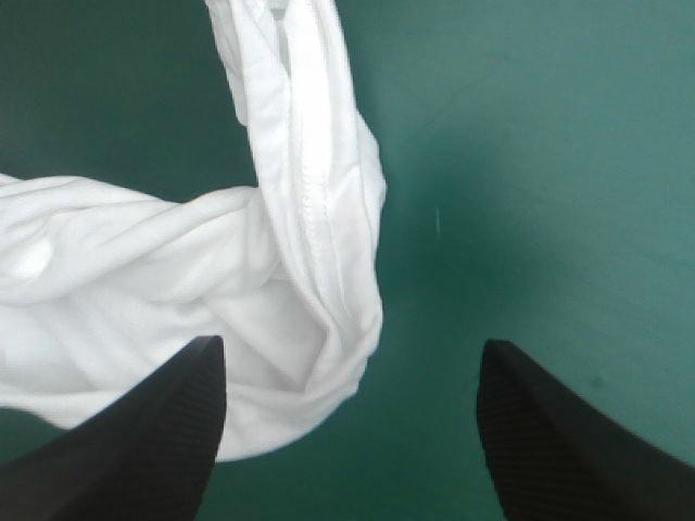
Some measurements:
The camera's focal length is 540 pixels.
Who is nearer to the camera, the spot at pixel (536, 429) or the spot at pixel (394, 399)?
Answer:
The spot at pixel (536, 429)
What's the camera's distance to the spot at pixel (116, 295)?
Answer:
8.4 in
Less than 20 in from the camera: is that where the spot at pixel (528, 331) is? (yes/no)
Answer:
Yes
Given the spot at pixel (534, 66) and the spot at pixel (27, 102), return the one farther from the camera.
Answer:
The spot at pixel (27, 102)
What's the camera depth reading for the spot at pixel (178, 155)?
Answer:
8.0 in
